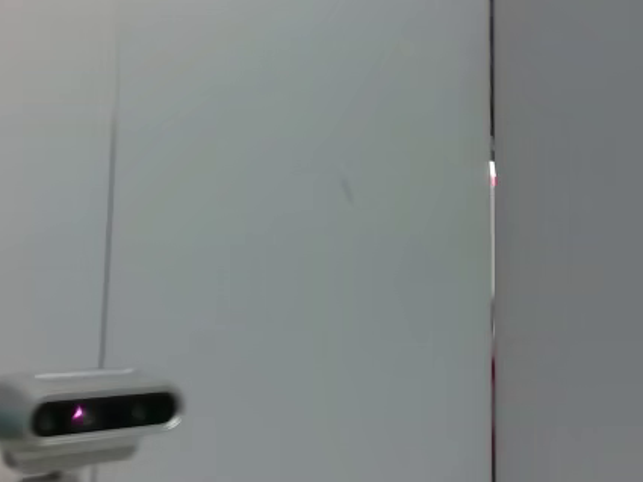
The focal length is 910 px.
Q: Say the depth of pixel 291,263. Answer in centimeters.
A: I'd estimate 95.2 cm.
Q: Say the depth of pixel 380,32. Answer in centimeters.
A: I'd estimate 100.4 cm.
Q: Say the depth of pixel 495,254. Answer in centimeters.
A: I'd estimate 103.5 cm.
